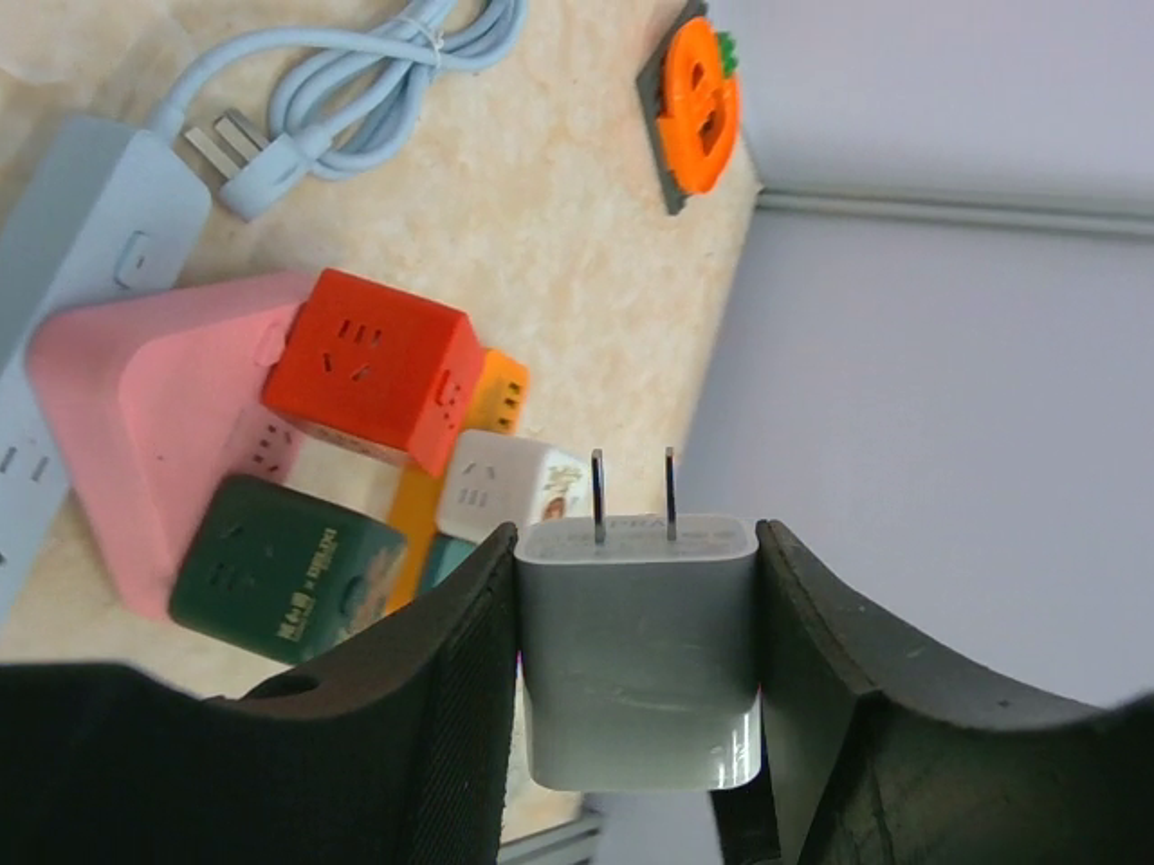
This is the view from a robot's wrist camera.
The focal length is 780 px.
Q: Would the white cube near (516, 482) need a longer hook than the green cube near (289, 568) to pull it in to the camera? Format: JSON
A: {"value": "yes"}
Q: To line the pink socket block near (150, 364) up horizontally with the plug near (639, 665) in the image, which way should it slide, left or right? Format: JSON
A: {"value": "right"}
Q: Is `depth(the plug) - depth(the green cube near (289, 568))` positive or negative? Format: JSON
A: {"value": "negative"}
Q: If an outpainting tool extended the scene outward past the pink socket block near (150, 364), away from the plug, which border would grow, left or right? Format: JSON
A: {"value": "left"}
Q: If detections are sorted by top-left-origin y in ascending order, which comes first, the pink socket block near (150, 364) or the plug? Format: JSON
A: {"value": "the pink socket block"}
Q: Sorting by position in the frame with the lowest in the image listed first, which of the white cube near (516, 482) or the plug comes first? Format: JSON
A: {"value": "the plug"}
